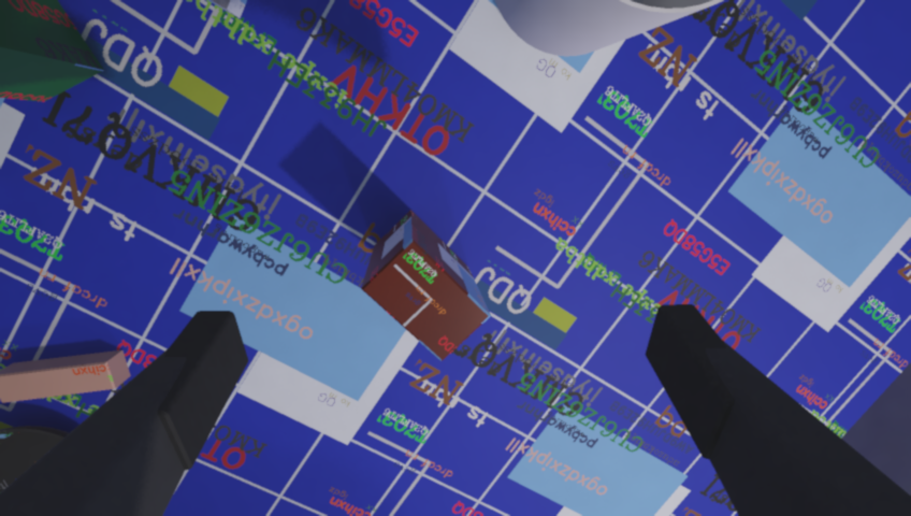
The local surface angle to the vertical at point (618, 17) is 2°.
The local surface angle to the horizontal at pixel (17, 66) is 90°.
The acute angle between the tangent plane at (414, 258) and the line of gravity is 90°.
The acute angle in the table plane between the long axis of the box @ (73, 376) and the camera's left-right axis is 5°.
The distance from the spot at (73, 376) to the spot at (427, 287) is 19.9cm.
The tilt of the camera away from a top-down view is 16°.
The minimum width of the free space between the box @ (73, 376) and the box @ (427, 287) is 14.8cm.
